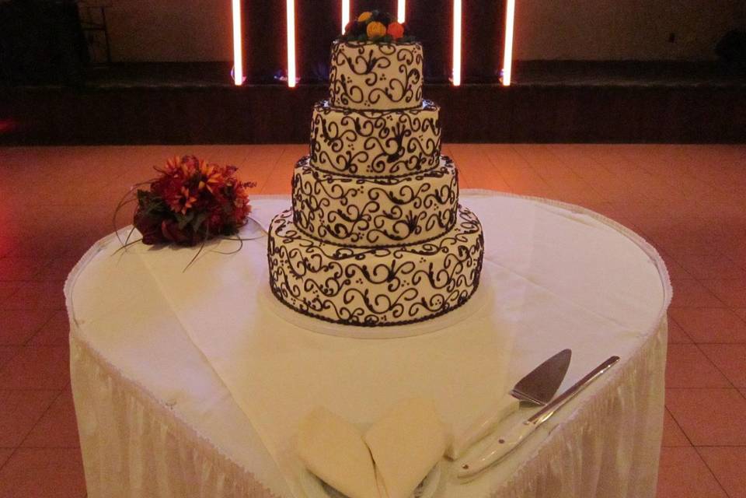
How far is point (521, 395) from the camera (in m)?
1.019
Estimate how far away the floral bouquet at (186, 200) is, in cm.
163.2
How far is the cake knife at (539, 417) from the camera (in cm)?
93.4
